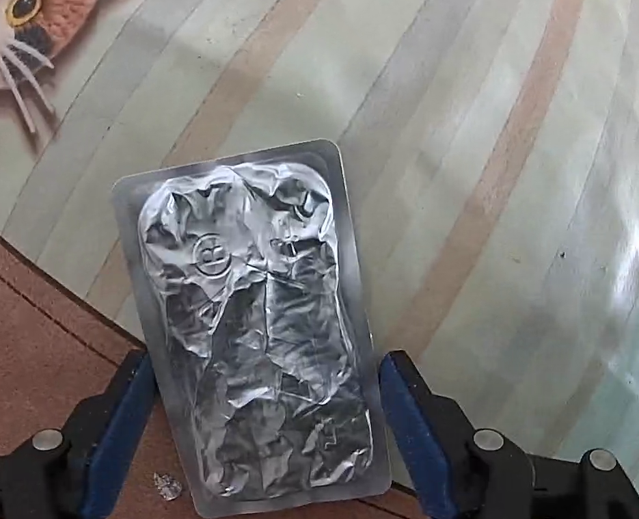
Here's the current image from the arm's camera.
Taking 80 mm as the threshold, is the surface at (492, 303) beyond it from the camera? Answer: yes
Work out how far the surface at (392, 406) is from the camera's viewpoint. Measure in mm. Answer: 119 mm
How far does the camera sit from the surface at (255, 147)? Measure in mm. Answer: 137 mm
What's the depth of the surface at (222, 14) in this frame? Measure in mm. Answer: 131 mm
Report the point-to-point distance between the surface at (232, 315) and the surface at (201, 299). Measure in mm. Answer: 11 mm
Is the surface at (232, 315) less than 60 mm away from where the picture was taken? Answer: no
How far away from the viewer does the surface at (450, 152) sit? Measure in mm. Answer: 146 mm
